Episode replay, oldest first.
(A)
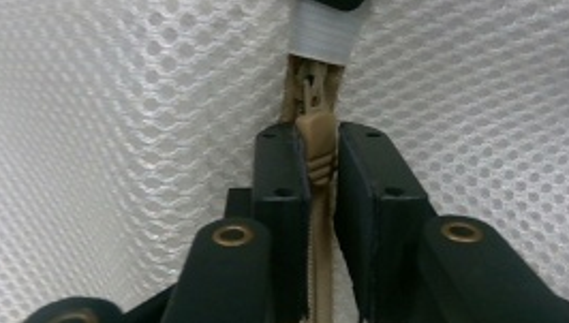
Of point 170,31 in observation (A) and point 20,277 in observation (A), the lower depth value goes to point 170,31 in observation (A).
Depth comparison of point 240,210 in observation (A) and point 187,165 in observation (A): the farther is point 187,165 in observation (A).
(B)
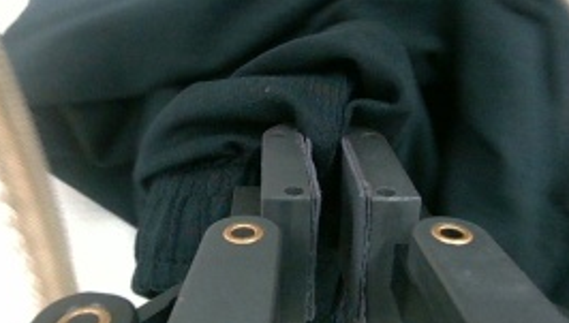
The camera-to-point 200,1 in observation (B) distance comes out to 124 millimetres.
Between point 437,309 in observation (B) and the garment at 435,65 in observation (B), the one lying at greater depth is the garment at 435,65 in observation (B).
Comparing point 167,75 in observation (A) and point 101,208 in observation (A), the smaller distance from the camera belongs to point 167,75 in observation (A).
